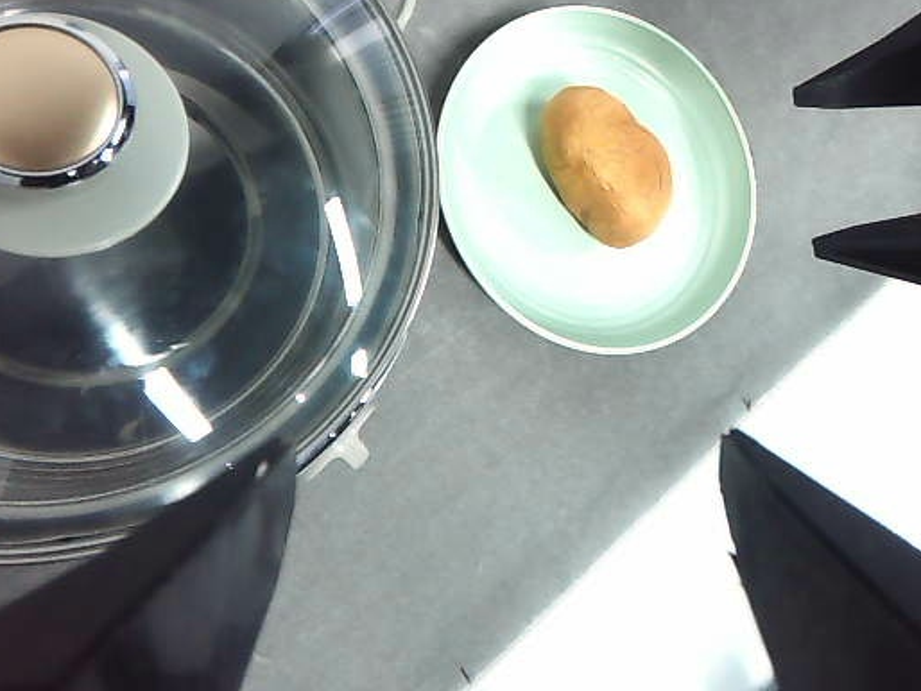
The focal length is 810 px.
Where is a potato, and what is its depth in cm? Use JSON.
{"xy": [610, 167], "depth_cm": 43.7}
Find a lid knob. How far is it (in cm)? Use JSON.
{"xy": [36, 95], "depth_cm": 20.7}
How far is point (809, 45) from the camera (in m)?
0.572
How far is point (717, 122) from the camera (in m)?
0.509
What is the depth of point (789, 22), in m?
0.569
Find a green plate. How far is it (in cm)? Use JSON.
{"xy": [597, 298], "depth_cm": 47.6}
